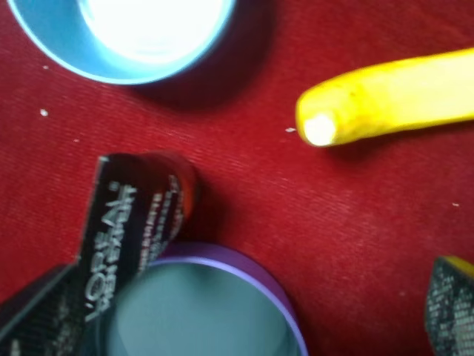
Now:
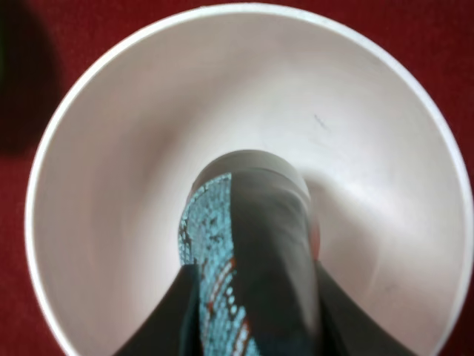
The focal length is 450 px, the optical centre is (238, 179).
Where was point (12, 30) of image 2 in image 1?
out of view
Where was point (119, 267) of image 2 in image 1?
out of view
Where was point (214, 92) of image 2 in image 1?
out of view
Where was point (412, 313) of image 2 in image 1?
out of view
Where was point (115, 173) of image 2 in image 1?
out of view
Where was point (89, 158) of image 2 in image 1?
out of view
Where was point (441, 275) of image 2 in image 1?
out of view
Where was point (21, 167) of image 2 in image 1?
out of view
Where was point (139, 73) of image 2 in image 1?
out of view
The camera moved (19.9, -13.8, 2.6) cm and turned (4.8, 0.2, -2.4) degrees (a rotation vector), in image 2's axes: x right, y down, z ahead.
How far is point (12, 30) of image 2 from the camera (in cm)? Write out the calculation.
Same point in image 1: out of view, so can't triangulate
Estimated depth ≈ 22.9 cm
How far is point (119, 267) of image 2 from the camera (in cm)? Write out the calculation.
Same point in image 1: out of view, so can't triangulate
Estimated depth ≈ 19.5 cm
